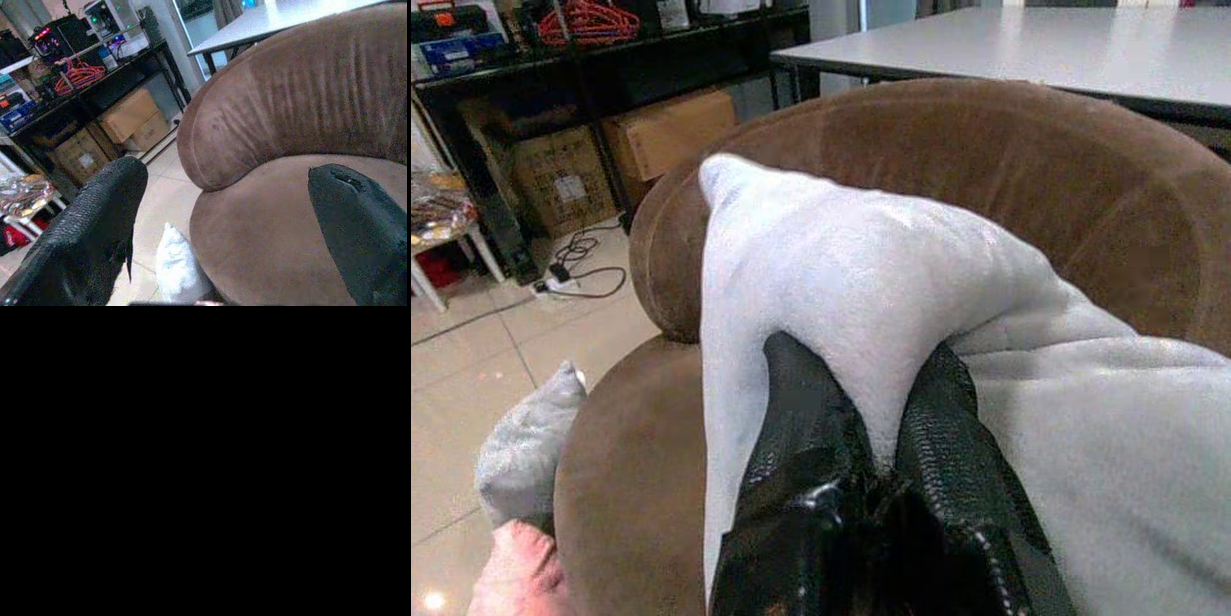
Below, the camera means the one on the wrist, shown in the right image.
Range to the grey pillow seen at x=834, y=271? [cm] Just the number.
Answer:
8
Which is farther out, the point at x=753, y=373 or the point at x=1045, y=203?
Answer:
point at x=1045, y=203
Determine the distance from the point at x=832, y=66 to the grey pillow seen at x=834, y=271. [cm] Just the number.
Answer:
104
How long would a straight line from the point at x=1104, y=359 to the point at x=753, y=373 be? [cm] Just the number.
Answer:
7
